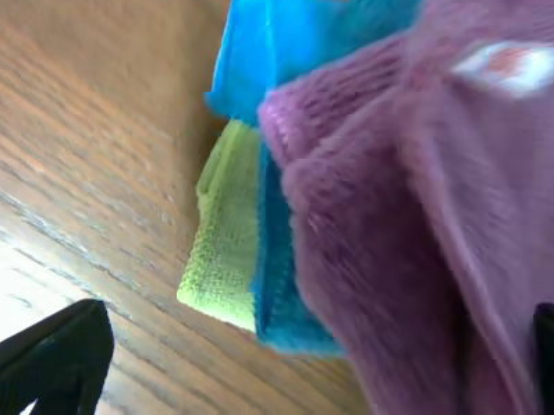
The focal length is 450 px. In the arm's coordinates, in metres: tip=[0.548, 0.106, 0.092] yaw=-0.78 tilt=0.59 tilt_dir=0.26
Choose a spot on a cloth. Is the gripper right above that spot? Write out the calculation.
Cloth: at (219, 273)
Where the gripper would land: (265, 284)
Error right in the picture ~ -0.011 m
Error up in the picture ~ -0.001 m
Picture right, in the arm's axes = (cos(yaw), sin(yaw)) = (cos(-0.78), sin(-0.78)) = (0.711, -0.703)
Picture up, in the arm's axes = (-sin(yaw), cos(yaw)) = (0.703, 0.711)
Move = error right * picture right + error up * picture up = -0.011 * (0.711, -0.703) + (-0.001) * (0.703, 0.711) = (-0.009, 0.007) m
New position = tip + move = (0.548, 0.106) + (-0.009, 0.007) = (0.539, 0.113) m
Distance to move = sqrt((-0.009)**2 + 0.007**2) = 0.011 m
Lined up (within 0.02 m)? 0.011 < 0.02, so yes
